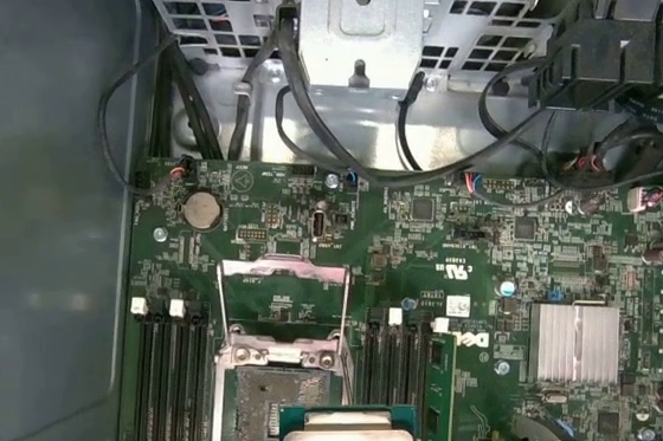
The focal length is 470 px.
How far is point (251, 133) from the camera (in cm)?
28.0
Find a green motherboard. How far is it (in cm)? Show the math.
Pixel: (456, 274)
Opposite edges: (124, 336), (661, 336)
Span in the image = 661 - 124 = 537 px
Physical span ≈ 29.9 cm
Distance from the camera = focal length · physical span / span in the image = 470 · 29.9 / 537 = 26.2 cm
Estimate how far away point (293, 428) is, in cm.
15.5
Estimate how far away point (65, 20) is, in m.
0.19
